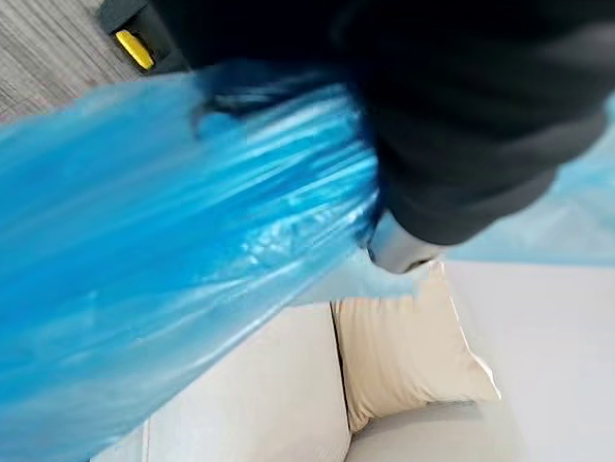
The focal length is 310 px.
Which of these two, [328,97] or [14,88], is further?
[14,88]

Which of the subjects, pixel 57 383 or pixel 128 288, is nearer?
pixel 128 288

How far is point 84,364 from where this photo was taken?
118 millimetres

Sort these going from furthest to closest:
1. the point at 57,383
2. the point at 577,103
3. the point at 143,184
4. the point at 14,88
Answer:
the point at 14,88
the point at 57,383
the point at 143,184
the point at 577,103

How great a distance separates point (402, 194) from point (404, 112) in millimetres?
21

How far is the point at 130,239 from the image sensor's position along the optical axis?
0.082 m

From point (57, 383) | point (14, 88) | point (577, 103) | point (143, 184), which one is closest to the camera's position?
point (577, 103)

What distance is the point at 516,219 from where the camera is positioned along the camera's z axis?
15.9 cm

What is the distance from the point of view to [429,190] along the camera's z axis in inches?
2.92

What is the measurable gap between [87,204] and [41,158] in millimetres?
17

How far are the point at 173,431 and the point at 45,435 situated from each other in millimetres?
314

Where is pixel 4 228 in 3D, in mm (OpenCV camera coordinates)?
(-70, 0, 77)

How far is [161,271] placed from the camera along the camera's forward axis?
8.0cm

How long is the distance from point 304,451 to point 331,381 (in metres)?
0.188

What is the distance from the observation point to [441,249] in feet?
0.317

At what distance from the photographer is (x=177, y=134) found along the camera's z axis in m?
0.072

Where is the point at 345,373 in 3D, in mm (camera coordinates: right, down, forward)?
(93, 338, 735)

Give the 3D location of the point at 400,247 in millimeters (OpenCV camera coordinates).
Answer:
(28, 5, 93)

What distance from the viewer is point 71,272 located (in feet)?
0.274

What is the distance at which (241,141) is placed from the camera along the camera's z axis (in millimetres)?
69

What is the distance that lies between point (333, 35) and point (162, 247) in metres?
0.061

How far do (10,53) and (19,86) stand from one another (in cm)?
8.5

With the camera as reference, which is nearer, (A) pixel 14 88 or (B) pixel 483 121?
(B) pixel 483 121
